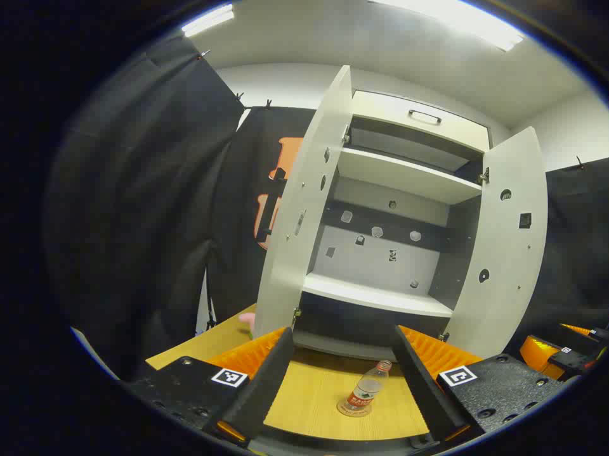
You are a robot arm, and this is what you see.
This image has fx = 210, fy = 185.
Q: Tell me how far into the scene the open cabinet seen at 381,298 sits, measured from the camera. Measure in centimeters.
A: 54.2
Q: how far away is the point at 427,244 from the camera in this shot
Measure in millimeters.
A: 721
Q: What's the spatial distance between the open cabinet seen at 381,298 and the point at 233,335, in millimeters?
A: 556
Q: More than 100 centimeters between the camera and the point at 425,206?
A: No.
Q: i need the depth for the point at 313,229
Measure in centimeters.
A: 49.7
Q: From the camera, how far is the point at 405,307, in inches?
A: 18.6
